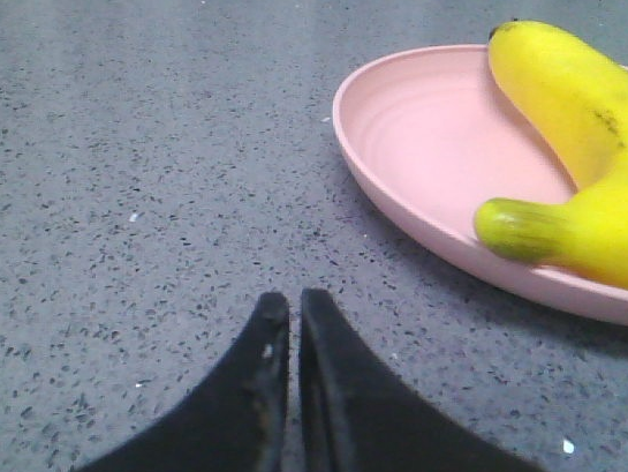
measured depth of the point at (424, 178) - 25 cm
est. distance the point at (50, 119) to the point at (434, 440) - 25 cm
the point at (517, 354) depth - 18 cm
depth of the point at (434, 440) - 7 cm
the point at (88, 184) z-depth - 22 cm
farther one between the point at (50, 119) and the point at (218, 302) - the point at (50, 119)
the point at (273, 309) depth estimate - 11 cm
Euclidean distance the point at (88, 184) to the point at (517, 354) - 17 cm
